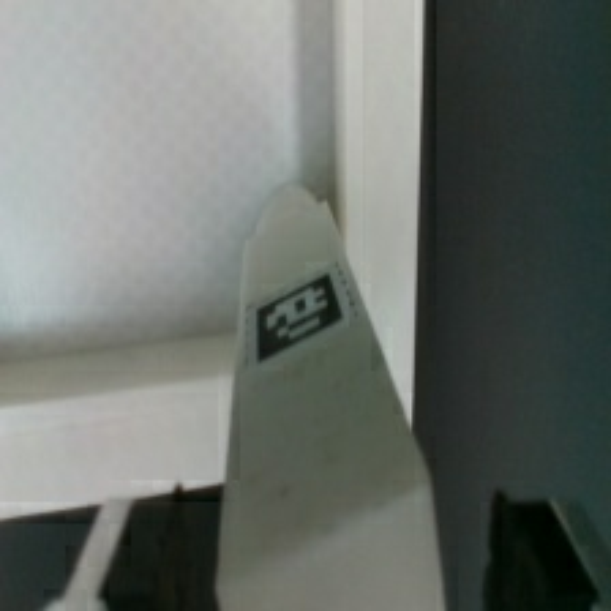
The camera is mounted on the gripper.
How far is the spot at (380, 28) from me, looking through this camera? 15.0 cm.
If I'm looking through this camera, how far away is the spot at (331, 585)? 6.4 cm.
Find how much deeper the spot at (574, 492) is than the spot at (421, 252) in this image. 3.7 cm.
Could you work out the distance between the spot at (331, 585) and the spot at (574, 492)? 22.2 cm.
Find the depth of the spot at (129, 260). 18.1 cm.
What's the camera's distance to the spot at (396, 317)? 17.1 cm.
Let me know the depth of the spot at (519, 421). 22.1 cm.
